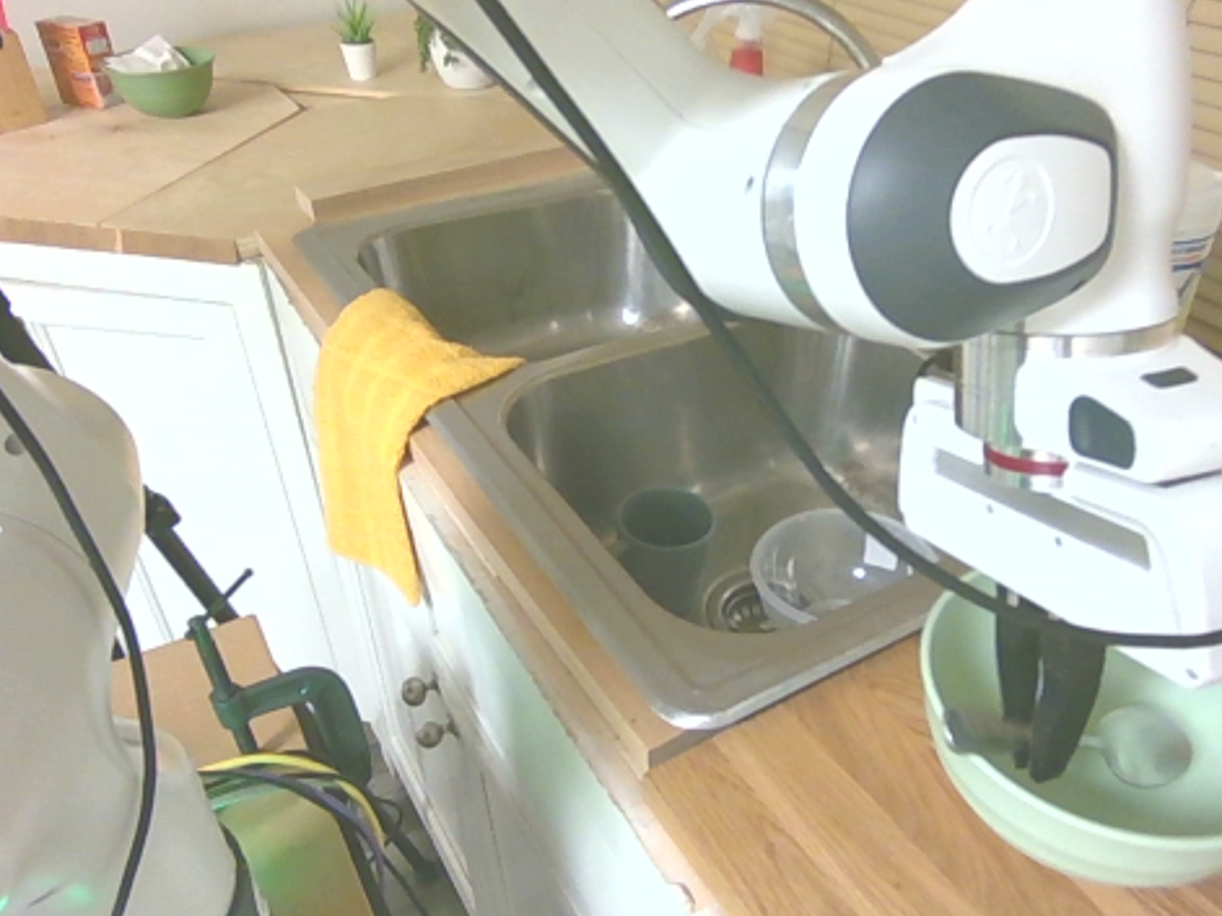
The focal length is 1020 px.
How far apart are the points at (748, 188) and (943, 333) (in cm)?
8.8
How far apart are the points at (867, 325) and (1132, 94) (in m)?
0.124
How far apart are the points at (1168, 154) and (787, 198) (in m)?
0.144
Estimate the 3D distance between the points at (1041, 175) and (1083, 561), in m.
0.165
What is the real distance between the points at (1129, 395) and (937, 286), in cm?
9.7
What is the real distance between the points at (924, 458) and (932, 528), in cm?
3.6
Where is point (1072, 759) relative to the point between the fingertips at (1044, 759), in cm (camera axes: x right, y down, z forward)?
1.0, -0.2, -0.9
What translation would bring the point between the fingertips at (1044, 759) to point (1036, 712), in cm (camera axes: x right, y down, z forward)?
-1.1, -2.7, -1.9
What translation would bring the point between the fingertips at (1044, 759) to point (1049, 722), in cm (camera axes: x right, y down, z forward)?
-0.8, -2.4, -2.7
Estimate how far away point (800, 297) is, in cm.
36.5
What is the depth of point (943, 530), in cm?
50.3
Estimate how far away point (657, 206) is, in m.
0.406
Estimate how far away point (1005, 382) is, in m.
0.401
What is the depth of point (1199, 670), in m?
0.369
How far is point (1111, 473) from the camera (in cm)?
37.6
